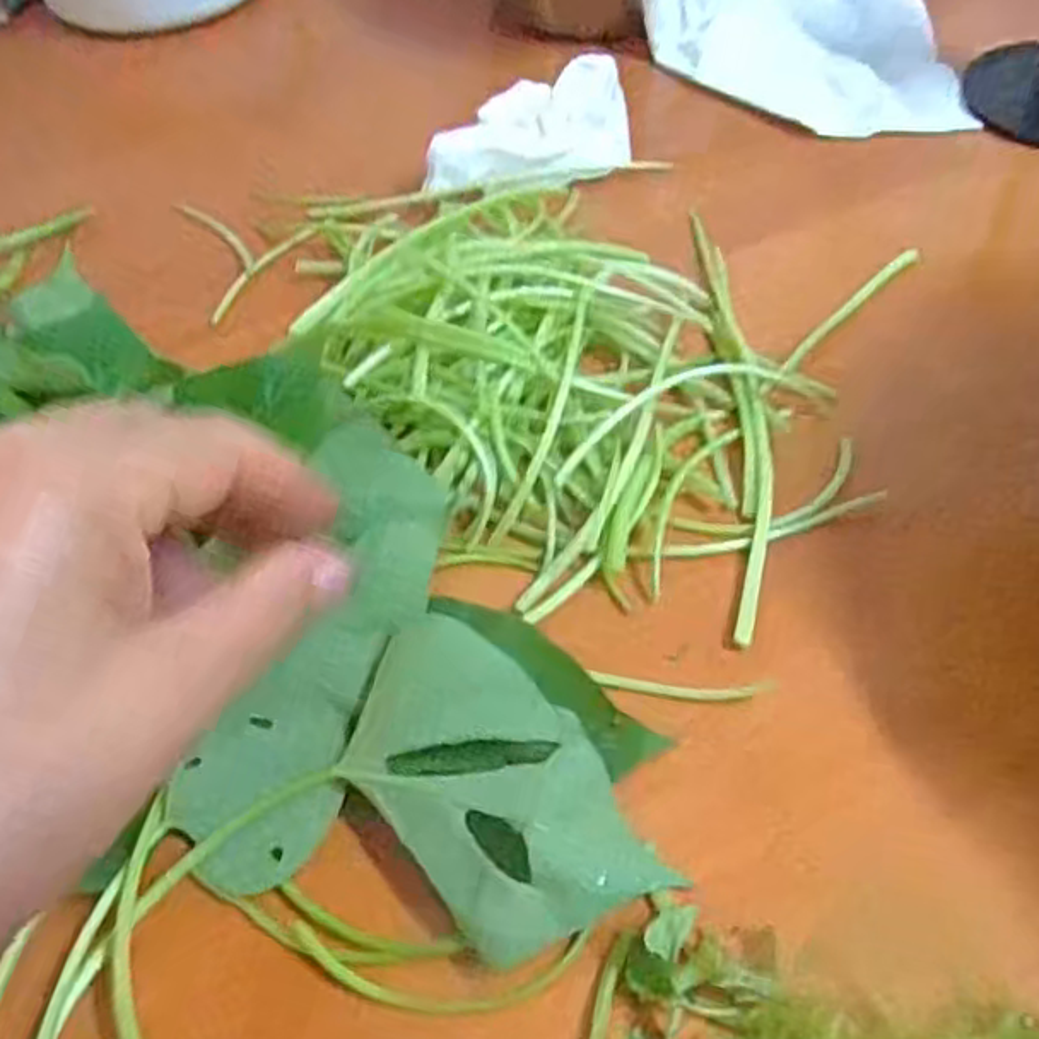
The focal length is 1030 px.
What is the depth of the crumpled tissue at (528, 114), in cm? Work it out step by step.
Edges: (427, 148), (628, 114)
Actual size ~ 9.2 cm
Size in the image = sqrt((628 - 427)**2 + (148 - 114)**2) = 204 px
Depth = focal length * actual size / size in the image = 1030 * 9.2 / 204 = 46.5 cm
